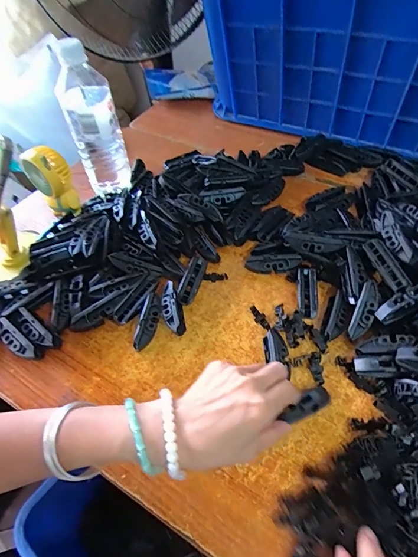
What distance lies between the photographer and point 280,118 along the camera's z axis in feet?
2.094

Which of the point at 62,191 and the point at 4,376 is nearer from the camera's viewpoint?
the point at 4,376

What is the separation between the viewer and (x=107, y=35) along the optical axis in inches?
24.71

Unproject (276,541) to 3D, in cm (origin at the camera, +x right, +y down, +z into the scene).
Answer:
(5.5, 21.5, 27.5)

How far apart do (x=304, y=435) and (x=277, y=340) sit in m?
0.095

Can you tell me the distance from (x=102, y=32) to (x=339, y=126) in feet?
1.515

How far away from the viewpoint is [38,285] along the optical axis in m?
0.423

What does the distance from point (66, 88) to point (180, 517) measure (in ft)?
1.714

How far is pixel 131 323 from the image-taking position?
403 millimetres

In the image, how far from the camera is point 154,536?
2.245 ft

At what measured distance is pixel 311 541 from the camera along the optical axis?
0.868 feet

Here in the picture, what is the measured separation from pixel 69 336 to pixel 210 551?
0.259 meters

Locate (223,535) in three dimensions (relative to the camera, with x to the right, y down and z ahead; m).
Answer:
(0.012, 0.213, 0.278)

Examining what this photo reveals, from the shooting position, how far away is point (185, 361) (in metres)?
0.375

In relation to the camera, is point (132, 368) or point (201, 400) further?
point (132, 368)

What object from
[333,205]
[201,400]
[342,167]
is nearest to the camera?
[201,400]

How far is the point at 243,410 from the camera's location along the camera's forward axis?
25.7cm

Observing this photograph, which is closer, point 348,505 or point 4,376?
point 348,505

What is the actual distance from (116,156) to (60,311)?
0.249m

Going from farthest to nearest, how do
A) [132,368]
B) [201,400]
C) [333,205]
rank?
[333,205] > [132,368] > [201,400]

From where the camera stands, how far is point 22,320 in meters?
0.391

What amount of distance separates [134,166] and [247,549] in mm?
538

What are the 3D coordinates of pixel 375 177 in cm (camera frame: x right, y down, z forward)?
(26.1, -15.9, 52.7)
